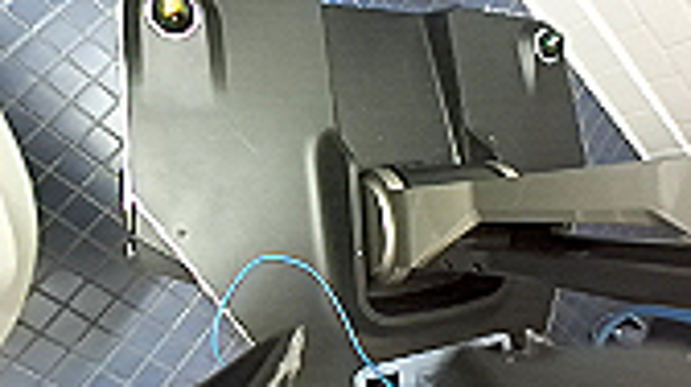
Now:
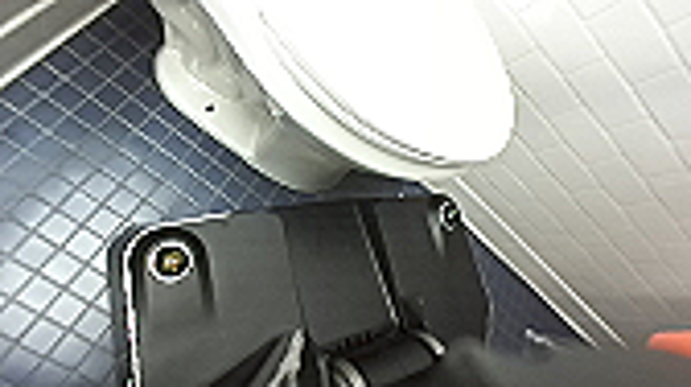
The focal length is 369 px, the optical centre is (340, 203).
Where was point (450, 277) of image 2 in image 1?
[538, 121]
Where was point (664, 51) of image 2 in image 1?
out of view
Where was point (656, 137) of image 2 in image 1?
out of view
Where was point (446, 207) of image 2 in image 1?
[543, 34]
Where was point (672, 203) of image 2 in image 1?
out of view
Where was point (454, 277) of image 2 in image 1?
[543, 123]
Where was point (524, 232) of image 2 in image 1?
[640, 118]
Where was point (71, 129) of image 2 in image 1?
out of view
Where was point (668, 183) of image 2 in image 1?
out of view
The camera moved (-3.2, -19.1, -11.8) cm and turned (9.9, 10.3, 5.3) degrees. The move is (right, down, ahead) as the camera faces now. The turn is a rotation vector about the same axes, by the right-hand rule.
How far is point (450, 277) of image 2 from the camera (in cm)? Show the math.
In image 1: (538, 121)
Lens distortion: small
With the camera's turn undone = (538, 121) rotated by (-9.9, -10.3, -5.3) degrees = (451, 176)
Parallax in y = 176 - 277 = -101 px
Pixels from centre = 176 - 203 = -27 px
Depth = (focal length * move down - pixels from centre * move ahead) / parallax = (369 * (-19.1) - (-27) * (-11.8)) / (-101) = (-7047.9 - 318.6) / (-101) = -7366.5 / (-101) = 72.9 cm
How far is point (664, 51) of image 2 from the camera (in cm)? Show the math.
In image 1: out of view, so can't triangulate
Depth by eye ≈ 59.6 cm
